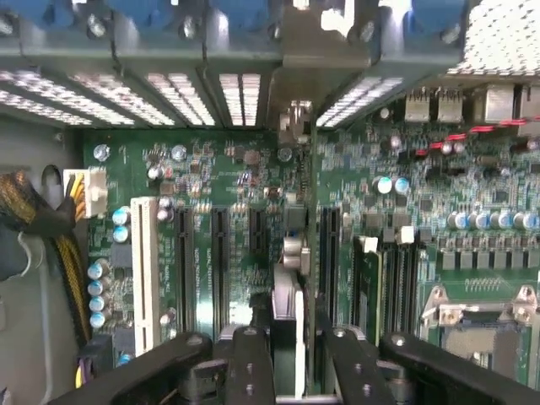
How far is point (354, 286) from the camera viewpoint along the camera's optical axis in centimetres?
19.2

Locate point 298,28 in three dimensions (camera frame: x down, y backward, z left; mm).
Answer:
(-41, -76, -7)

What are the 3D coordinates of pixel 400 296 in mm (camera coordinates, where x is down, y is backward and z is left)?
(53, -193, -77)

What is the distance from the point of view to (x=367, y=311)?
0.588 ft

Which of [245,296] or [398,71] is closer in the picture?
[398,71]

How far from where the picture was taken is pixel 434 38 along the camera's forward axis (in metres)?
0.077

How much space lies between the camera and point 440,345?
198 mm

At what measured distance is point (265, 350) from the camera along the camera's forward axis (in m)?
0.095

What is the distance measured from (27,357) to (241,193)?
12.5 centimetres

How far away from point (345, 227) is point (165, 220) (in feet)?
0.330

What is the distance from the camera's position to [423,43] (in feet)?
0.255

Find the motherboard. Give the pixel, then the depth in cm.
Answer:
(210, 168), 18.4 cm

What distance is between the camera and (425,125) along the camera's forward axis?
0.187m

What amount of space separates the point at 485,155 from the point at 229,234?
0.510 feet

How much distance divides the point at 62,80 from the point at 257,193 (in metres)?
0.110

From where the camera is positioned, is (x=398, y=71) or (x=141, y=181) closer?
(x=398, y=71)

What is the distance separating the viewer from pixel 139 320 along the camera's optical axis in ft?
0.576

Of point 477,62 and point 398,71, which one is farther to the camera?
point 477,62

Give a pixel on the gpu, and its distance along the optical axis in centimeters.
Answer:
(292, 287), 13.2 centimeters
